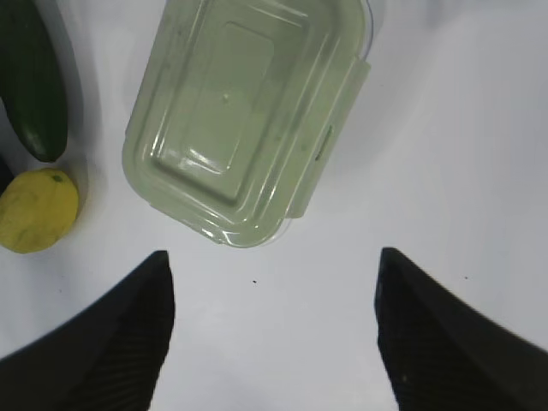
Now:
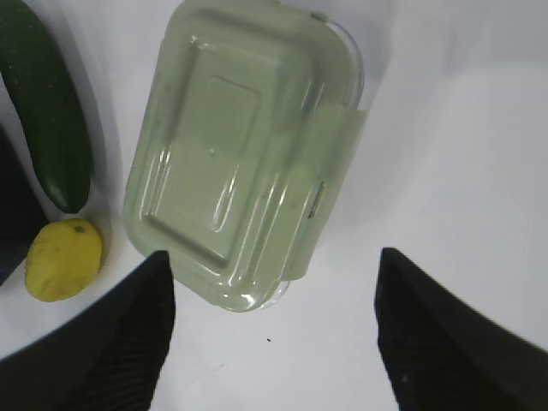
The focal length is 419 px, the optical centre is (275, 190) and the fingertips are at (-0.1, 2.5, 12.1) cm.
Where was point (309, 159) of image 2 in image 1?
[322, 105]
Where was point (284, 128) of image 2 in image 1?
[300, 75]
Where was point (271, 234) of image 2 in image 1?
[282, 174]
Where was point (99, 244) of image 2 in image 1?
[76, 195]
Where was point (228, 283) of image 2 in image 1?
[233, 221]
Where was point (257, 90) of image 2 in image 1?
[274, 38]
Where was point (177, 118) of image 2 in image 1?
[188, 62]
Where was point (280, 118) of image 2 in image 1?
[296, 66]
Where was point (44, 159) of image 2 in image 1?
[19, 103]
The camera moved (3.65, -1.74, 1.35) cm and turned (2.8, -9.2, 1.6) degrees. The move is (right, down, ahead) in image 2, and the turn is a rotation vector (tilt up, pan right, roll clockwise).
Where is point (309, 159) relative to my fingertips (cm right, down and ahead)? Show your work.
In image 1: (322, 105)
Lens distortion: small
With the camera's turn undone = (322, 105) rotated by (-2.8, 9.2, -1.6) degrees = (389, 122)
Shift in x = 389 - 309 = 80 px
Pixels from centre = 389 - 275 = 114 px
Depth = (focal length × move right - pixels from centre × move ahead) / shift = (419 × 3.65 - 114 × 1.35) / 80 = (1529.35 - 153.9) / 80 = 1375.45 / 80 = 17.2 cm
Right of the camera = (x - centre x) × depth / focal length = (309 - 275) × 17.2 / 419 = 1.4 cm
Down from the camera = (y - centre y) × depth / focal length = (159 - 190) × 17.2 / 419 = -1.3 cm
From the fingertips = (right, down, depth) - fingertips = (1.4, -1.3, 17.2) - (-0.1, 2.5, 12.1) = (1.5, -3.8, 5.1) cm
Between the fingers? no
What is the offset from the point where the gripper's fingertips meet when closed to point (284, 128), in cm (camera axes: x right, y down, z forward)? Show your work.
In image 1: (300, 75)
Lens distortion: small
With the camera's turn undone = (300, 75) rotated by (-2.8, 9.2, -1.6) degrees = (365, 93)
Shift in x = 365 - 284 = 81 px
Pixels from centre = 365 - 275 = 90 px
Depth = (focal length × move right - pixels from centre × move ahead) / shift = (419 × 3.65 - 90 × 1.35) / 81 = (1529.35 - 121.5) / 81 = 1407.85 / 81 = 17.4 cm
Right of the camera = (x - centre x) × depth / focal length = (284 - 275) × 17.4 / 419 = 0.4 cm
Down from the camera = (y - centre y) × depth / focal length = (128 - 190) × 17.4 / 419 = -2.6 cm
From the fingertips = (right, down, depth) - fingertips = (0.4, -2.6, 17.4) - (-0.1, 2.5, 12.1) = (0.5, -5.1, 5.3) cm
Between the fingers? no
